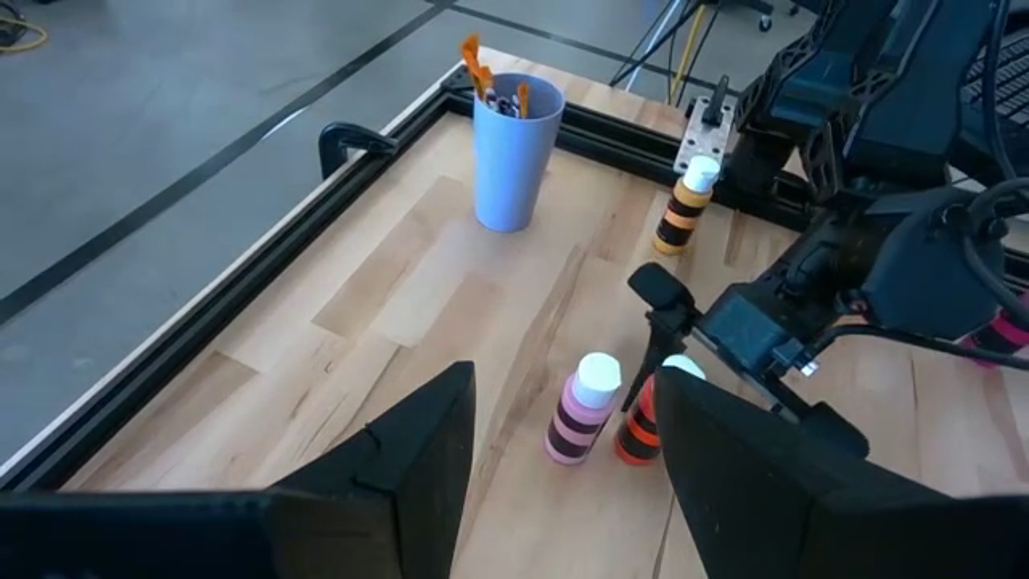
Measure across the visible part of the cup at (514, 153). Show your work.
Actual size: about 6.5 cm
Edges: (474, 144), (548, 161)
Apparent size = sqrt((548 - 474)^2 + (161 - 144)^2) = 76 px
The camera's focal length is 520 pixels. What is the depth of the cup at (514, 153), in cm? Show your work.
Depth = focal length * actual size / apparent size = 520 * 6.5 / 76 = 44.5 cm
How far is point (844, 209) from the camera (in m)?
0.315
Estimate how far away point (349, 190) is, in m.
0.506
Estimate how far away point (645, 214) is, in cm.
55.6
